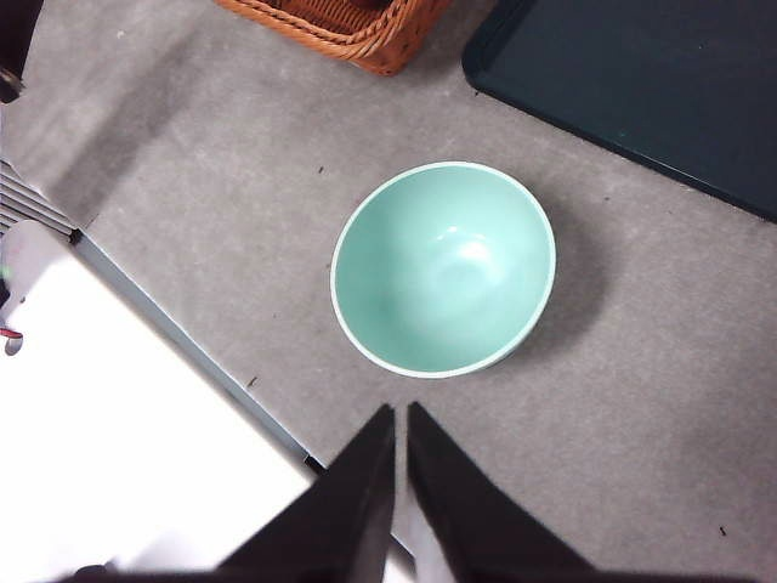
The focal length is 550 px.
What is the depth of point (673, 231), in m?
0.304
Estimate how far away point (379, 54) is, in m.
0.365
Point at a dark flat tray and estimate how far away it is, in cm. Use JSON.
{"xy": [644, 85], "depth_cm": 33.2}
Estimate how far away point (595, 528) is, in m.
0.271
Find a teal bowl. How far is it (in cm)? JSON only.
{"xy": [443, 269], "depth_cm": 33.9}
